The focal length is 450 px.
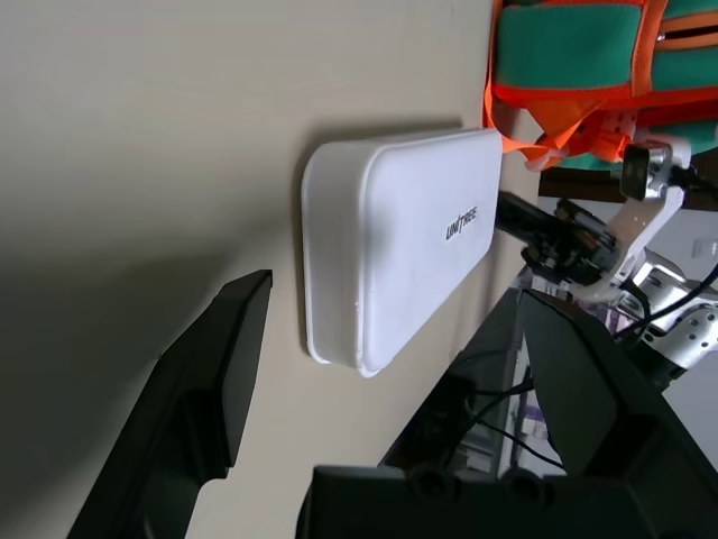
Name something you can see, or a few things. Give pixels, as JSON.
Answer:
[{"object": "case", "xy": [393, 241]}]

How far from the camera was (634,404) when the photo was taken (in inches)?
3.05

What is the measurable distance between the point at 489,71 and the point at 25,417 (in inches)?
13.51

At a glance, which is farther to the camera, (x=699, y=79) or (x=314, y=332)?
(x=699, y=79)

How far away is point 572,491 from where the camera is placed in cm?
6.1

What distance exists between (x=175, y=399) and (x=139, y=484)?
0.016 metres

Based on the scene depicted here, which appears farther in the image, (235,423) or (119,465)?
(235,423)

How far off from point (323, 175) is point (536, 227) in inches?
11.10

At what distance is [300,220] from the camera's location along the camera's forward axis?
0.530ft

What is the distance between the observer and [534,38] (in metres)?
0.300

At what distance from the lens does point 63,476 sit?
10.1 centimetres

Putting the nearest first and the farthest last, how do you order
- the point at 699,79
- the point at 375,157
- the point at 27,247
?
the point at 27,247 < the point at 375,157 < the point at 699,79

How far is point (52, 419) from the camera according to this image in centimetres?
9.7

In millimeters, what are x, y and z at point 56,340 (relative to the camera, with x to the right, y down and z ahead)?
(-65, 15, 95)

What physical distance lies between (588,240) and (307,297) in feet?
0.954

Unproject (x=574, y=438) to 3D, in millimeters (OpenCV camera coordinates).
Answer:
(45, 35, 91)

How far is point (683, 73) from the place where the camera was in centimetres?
28.0

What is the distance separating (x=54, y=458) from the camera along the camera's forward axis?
98mm
